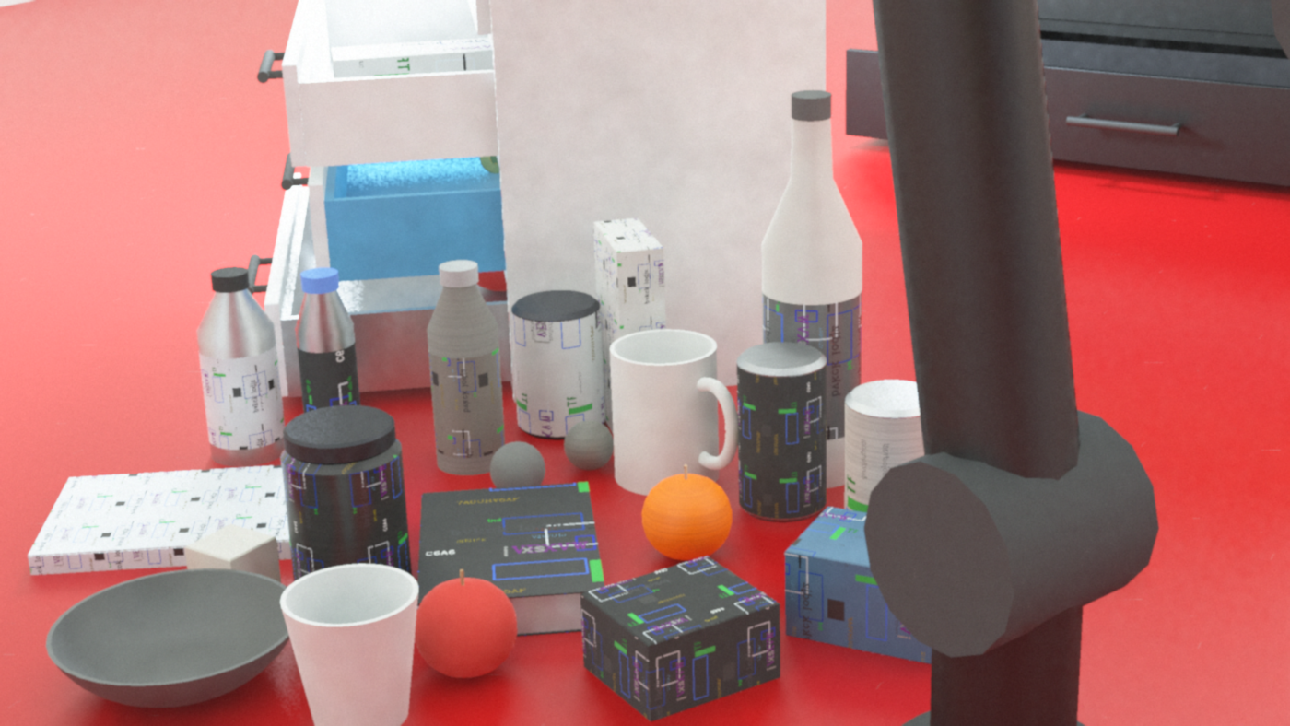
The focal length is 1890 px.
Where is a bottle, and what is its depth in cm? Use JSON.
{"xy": [815, 268], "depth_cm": 140.2}
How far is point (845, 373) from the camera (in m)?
1.44
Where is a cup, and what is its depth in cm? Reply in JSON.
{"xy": [354, 654], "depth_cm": 110.7}
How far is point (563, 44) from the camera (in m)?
1.56
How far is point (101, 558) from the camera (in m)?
1.36
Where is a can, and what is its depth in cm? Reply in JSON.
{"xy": [781, 431], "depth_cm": 137.8}
